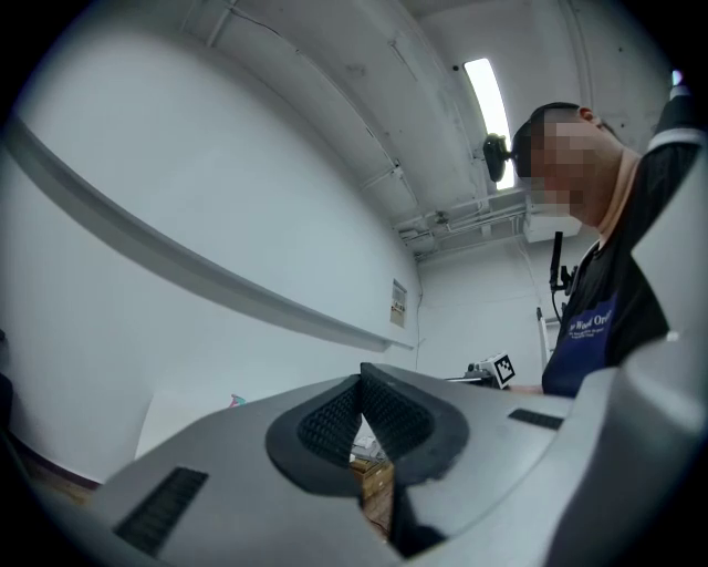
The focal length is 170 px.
The camera is separated from pixel (433, 215) by 2.05 m.
From the camera's viewpoint, the farther of pixel (343, 373) and pixel (414, 346) is pixel (414, 346).
The distance from the camera to pixel (341, 276) is 1.30 m.
The z-distance from the camera to pixel (309, 260) is 1.08 m.
